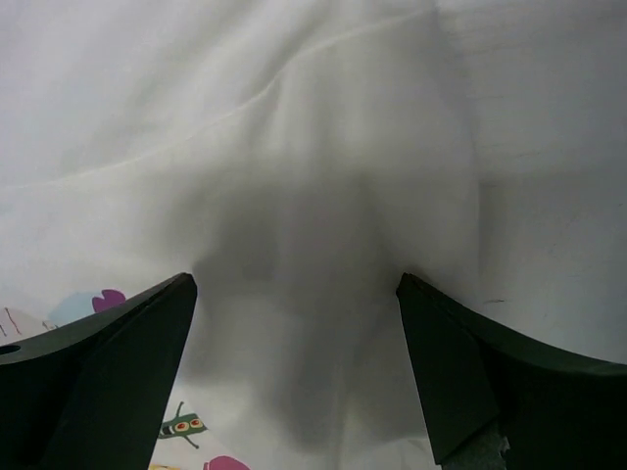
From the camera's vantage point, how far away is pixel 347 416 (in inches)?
6.75

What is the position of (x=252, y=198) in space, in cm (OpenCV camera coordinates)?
(-2.2, -1.5, 13.6)

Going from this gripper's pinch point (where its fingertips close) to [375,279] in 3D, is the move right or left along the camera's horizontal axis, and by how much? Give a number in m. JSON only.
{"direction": "right", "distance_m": 0.030}

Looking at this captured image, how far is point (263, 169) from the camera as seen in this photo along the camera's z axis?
0.131m

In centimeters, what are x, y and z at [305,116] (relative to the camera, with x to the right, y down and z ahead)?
(-0.3, -4.0, 12.2)

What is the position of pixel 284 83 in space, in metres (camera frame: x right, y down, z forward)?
(-0.009, -0.050, 0.121)

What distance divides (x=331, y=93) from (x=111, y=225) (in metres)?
0.102

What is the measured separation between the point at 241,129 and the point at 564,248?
0.399ft

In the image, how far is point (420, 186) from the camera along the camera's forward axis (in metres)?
0.128

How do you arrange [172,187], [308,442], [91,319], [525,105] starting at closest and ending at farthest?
[91,319] < [525,105] < [172,187] < [308,442]

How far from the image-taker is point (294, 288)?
0.489 ft

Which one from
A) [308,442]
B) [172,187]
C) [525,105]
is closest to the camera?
[525,105]

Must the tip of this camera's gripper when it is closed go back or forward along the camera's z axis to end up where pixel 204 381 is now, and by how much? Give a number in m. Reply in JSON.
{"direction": "forward", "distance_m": 0.027}

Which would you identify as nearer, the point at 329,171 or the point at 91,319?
the point at 91,319

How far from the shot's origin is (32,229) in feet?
0.523

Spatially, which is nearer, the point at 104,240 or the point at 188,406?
the point at 104,240

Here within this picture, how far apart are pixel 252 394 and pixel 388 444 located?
67mm

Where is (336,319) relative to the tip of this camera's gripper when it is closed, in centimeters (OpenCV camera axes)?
(1.5, 1.5, 0.5)

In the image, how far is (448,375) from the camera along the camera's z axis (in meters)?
0.099

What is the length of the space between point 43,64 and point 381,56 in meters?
0.115

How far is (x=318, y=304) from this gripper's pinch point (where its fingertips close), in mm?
12

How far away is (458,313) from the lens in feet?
0.336

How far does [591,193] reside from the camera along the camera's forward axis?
0.128 m

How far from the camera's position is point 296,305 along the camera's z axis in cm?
15.2

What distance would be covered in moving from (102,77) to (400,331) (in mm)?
145

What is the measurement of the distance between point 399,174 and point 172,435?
0.561ft

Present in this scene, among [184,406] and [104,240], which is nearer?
[104,240]
